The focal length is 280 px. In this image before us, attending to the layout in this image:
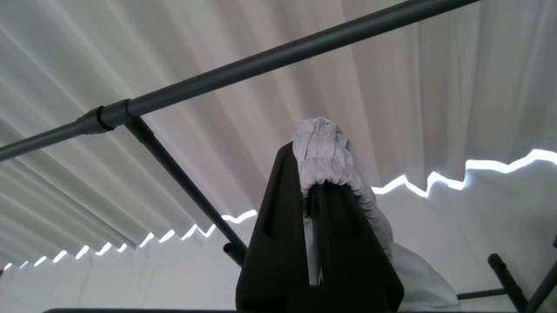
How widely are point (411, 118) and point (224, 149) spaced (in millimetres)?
789

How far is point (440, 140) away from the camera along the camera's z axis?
1208mm

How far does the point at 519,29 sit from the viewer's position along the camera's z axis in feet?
2.98

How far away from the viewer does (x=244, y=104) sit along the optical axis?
43.90 inches

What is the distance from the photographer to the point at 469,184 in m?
1.32

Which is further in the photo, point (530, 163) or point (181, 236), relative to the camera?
point (181, 236)

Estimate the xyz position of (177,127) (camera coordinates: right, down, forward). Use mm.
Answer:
(-415, -132, 1185)

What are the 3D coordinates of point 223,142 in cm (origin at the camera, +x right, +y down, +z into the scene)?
(-23.3, -7.2, 123.6)

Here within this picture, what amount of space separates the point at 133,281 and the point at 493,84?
1986 millimetres

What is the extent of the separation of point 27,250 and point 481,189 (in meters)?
2.66

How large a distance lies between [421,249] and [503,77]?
0.74m

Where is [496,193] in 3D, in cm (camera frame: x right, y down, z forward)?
(98.4, 15.6, 125.2)

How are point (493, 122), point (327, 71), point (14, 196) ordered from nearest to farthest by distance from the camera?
point (327, 71) → point (493, 122) → point (14, 196)

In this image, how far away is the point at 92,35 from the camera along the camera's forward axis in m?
0.92

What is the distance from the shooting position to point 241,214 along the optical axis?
162.4cm

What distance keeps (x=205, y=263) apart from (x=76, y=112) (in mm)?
956

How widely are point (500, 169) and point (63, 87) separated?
189.0cm

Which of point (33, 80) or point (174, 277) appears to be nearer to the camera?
point (33, 80)

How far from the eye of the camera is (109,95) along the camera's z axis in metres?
1.10

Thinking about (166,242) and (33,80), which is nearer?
(33,80)

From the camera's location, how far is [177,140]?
4.060 ft

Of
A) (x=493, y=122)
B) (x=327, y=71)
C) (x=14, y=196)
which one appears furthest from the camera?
(x=14, y=196)

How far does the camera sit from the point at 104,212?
5.156ft
